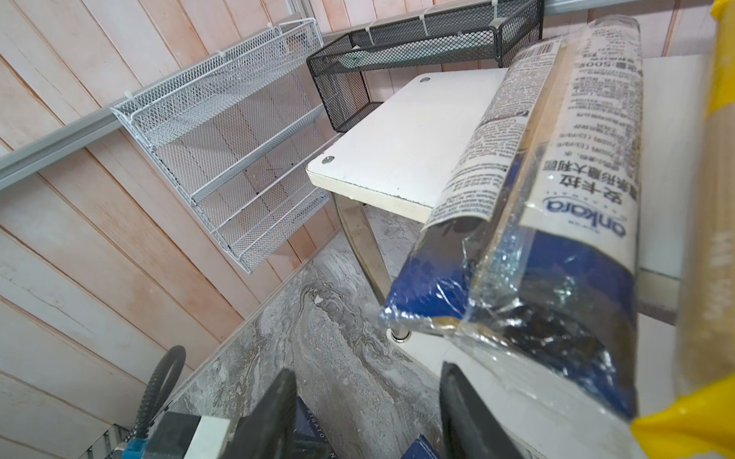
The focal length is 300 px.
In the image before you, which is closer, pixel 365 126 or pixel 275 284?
pixel 365 126

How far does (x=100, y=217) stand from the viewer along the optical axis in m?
0.481

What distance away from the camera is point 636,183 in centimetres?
12.6

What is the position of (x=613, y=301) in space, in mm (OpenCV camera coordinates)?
(76, 21, 94)

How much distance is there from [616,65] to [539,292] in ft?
0.553

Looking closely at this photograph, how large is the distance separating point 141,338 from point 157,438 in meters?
0.484

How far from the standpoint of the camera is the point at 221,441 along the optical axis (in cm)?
20.7

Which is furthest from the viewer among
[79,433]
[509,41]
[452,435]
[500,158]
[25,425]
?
[79,433]

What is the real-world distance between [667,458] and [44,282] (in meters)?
0.689

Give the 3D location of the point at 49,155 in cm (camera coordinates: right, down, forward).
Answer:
(-44.1, -9.8, 39.8)

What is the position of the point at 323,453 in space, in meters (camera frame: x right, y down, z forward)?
(-0.041, 0.195, 0.286)

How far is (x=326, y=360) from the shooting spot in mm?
528

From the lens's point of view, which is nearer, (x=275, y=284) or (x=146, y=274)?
(x=146, y=274)

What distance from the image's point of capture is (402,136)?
0.258m

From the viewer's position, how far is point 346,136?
0.297m

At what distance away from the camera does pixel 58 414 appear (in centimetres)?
51.4

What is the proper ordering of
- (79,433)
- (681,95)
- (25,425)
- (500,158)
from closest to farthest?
(500,158) → (681,95) → (25,425) → (79,433)

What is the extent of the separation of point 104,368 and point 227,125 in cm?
47.7

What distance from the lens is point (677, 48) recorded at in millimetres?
320

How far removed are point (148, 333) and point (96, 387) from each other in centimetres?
10.9

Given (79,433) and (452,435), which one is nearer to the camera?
(452,435)

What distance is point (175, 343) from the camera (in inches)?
24.38

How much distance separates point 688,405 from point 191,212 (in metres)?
0.658
